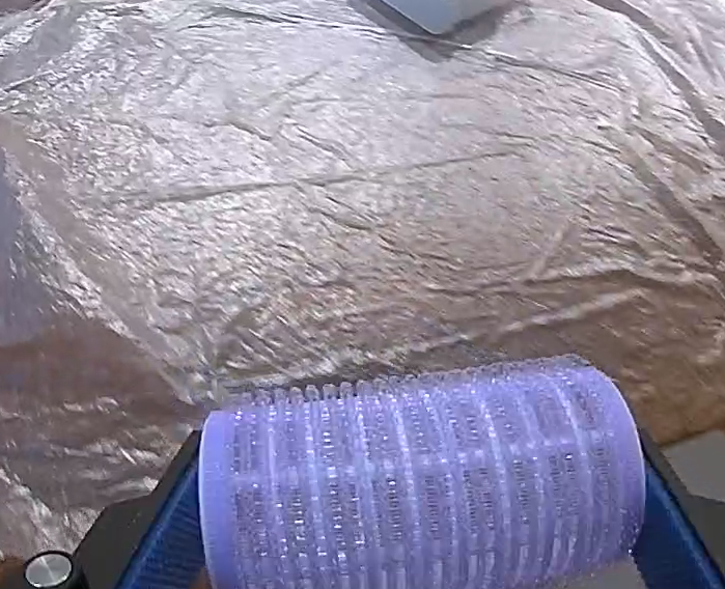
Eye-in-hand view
The surface at (x=140, y=332) to the surface at (x=285, y=464), how far?
Options: 0.08 m | 0.05 m | 0.14 m

0.08 m

between the surface at (x=285, y=464) and the surface at (x=521, y=36) which is further from camera
Options: the surface at (x=521, y=36) | the surface at (x=285, y=464)

the surface at (x=521, y=36)

If you measured from the camera, would the surface at (x=597, y=160) or the surface at (x=127, y=279) be closer?
Options: the surface at (x=597, y=160) | the surface at (x=127, y=279)

the surface at (x=127, y=279)

does the surface at (x=539, y=44) sit closer to the lens than the surface at (x=140, y=332) does
Options: Yes | No

No

Using depth, how far is the surface at (x=597, y=160) from the surface at (x=127, y=279)?
Options: 0.10 m | 0.30 m | 0.17 m | 0.06 m

0.17 m

How much distance separates the camera from the surface at (x=522, y=305)?
Options: 0.13 m | 0.26 m | 0.09 m | 0.19 m

0.19 m

In three-dimensional space, how far apart are the surface at (x=522, y=305) and the surface at (x=539, y=44)?
Options: 0.07 m | 0.15 m | 0.10 m | 0.05 m

0.15 m

